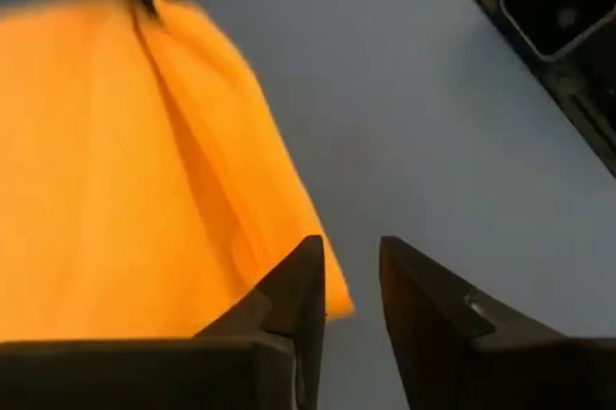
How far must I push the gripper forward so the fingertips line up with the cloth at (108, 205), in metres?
Something like 0.037 metres.
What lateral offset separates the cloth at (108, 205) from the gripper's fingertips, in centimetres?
Just about 8.3 centimetres to the left.
